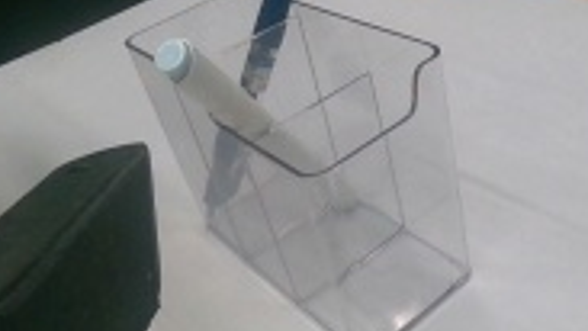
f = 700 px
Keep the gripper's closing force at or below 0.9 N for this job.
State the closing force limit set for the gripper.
The closing force limit is 0.9 N.
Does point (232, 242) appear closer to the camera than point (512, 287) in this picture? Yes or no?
No
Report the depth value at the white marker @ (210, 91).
218 mm
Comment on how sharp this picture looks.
The picture is rather soft and blurry, with little fine detail.
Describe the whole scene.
A clear plastic holder with inner dividers stands on a pale surface, with a whitish pen-like object and a dark blue item inside it. A dark, blocky shape is at the lower left, and another dark area fills the upper left corner.
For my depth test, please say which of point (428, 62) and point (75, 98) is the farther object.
Point (75, 98)
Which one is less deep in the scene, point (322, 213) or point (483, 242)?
Point (322, 213)
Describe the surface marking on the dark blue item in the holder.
Pale, worn-looking patches
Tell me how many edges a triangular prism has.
A triangular prism has nine edges.
